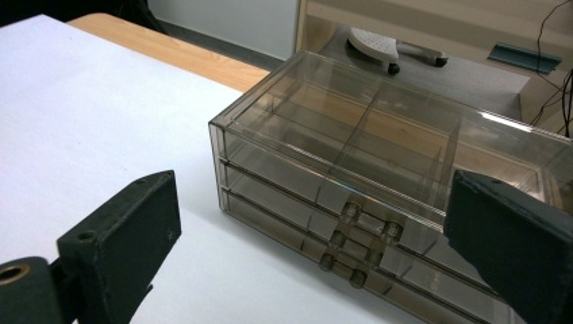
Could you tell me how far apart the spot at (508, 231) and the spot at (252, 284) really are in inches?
~7.4 inches.

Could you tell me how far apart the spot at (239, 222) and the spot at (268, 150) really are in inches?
~4.1 inches.

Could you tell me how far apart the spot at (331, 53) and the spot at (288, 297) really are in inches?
~72.0 inches.

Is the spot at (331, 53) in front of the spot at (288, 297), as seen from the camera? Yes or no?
No.

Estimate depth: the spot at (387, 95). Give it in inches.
~9.6 inches.

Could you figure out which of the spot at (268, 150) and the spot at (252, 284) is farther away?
The spot at (252, 284).

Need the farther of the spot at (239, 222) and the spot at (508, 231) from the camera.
The spot at (239, 222).

